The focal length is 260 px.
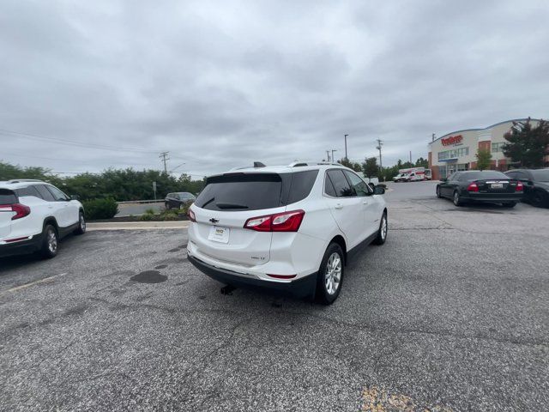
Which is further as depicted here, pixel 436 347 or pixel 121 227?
pixel 121 227

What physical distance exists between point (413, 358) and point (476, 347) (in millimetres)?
640

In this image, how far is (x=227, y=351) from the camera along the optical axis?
8.11 ft

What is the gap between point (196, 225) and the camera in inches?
134

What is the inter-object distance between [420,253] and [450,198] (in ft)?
28.0

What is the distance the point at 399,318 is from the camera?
114 inches

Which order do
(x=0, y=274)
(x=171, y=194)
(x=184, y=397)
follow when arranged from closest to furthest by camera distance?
1. (x=184, y=397)
2. (x=0, y=274)
3. (x=171, y=194)

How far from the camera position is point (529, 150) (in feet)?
102

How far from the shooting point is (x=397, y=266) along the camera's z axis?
4.47 meters

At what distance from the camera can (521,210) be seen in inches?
368

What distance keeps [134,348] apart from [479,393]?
291cm

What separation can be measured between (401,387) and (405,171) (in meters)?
61.7

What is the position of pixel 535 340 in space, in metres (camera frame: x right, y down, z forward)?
(2.42, 1.25, 2.45)

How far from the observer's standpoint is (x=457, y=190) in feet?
35.0

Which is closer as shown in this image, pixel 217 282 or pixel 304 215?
pixel 304 215

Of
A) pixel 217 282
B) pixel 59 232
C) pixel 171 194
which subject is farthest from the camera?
pixel 171 194

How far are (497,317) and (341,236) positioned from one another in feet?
5.97

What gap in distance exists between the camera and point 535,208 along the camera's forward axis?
9836 millimetres

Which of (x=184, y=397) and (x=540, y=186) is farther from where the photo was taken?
(x=540, y=186)

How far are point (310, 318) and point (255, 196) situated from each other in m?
1.49

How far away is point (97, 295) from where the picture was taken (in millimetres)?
3789

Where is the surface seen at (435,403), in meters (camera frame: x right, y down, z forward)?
(1.12, 1.38, 1.84)

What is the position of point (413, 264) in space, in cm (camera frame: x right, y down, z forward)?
(238, 100, 450)
